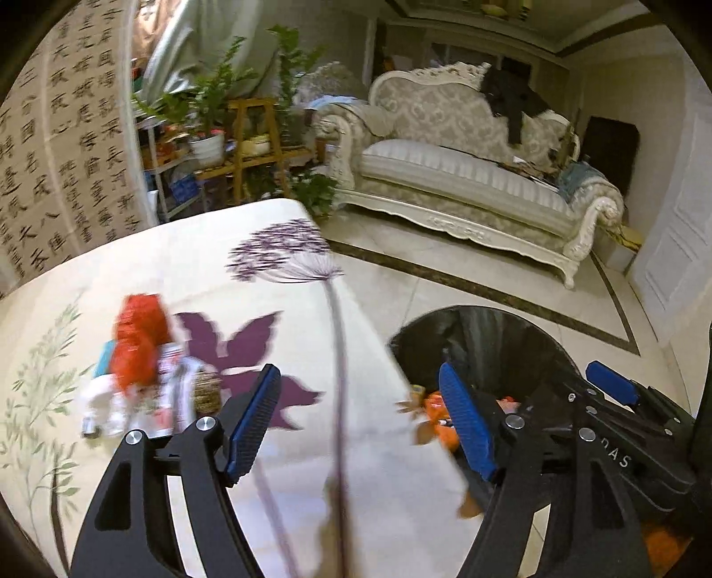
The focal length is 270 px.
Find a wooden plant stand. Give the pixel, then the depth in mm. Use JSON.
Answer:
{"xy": [249, 147], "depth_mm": 972}

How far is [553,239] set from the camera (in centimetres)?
122.9

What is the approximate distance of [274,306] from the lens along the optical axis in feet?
0.719

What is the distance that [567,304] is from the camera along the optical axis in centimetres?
122.0

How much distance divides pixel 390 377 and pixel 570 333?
137.2 centimetres

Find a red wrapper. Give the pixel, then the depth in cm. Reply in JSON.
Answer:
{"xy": [136, 345], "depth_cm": 12.6}

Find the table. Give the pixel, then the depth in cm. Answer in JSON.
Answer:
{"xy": [200, 267], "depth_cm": 25.3}

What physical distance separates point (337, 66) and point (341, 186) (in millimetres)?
2668

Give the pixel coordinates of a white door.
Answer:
(681, 249)

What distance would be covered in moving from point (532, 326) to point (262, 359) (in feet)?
1.097

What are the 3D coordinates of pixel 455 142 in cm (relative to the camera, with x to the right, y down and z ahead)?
(67.1, -109.9, 160.3)

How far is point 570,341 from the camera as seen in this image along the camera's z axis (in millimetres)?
1025

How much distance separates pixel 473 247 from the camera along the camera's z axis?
152.0cm

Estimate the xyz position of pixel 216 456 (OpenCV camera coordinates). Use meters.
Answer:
(-0.041, 0.045, 0.060)

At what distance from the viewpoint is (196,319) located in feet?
0.666

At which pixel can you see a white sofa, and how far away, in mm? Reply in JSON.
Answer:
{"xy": [467, 178], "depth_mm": 1224}

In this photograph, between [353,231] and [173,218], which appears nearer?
[173,218]

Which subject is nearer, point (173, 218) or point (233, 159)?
point (233, 159)

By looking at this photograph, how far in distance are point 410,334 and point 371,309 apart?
78.7cm

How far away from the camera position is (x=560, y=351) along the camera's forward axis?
0.287 m

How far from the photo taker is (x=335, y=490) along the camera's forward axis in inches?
4.81

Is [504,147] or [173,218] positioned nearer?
[173,218]
